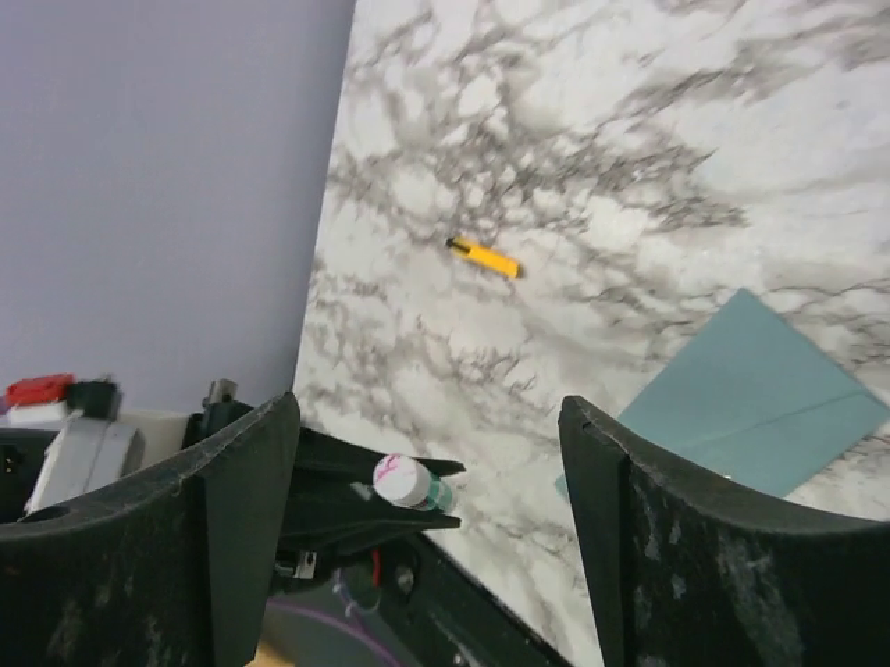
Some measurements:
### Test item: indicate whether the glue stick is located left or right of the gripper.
Left

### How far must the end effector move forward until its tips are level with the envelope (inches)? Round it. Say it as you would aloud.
Four inches

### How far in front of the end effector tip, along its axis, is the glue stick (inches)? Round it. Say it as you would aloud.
One inch

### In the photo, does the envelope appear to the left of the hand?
No

